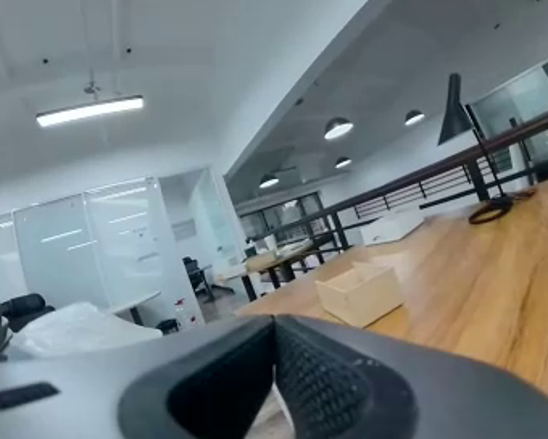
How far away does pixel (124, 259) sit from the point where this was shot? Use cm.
308.1 centimetres

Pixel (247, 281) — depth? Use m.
2.180 metres

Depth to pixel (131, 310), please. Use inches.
101.7 inches

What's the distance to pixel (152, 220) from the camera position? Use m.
3.346 metres

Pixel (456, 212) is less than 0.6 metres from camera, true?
no

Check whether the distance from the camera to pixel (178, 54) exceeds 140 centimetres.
yes

